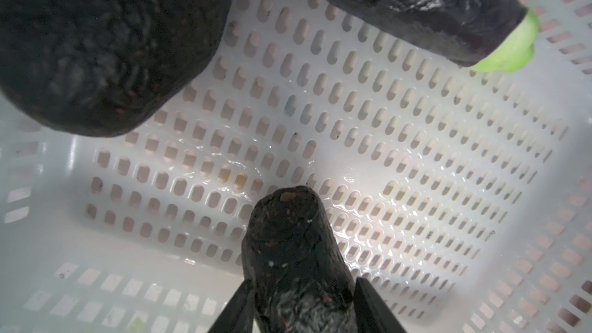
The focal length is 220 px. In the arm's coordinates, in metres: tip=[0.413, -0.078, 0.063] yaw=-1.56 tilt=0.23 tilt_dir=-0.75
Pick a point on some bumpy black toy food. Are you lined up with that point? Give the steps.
Bumpy black toy food: pixel (287, 230)
Going straight down, the gripper lands at: (301, 289)
Gap right in the image ≈ -0.006 m
Gap up in the image ≈ 0.022 m
Image right, in the arm's axes = (cos(yaw), sin(yaw)) = (cos(-1.56), sin(-1.56)) = (0.011, -1.000)
Image up, in the arm's axes = (-sin(yaw), cos(yaw)) = (1.000, 0.011)
Move = gap right · image right + gap up · image up = -0.006 · (0.011, -1.000) + 0.022 · (1.000, 0.011) = (0.022, 0.006) m
Goal = tip + move = (0.413, -0.078) + (0.022, 0.006) = (0.435, -0.072) m
Length of the move = √(0.022² + 0.006²) = 0.023 m
Lined up (within 0.02 m)? 0.023 ≥ 0.02, so no
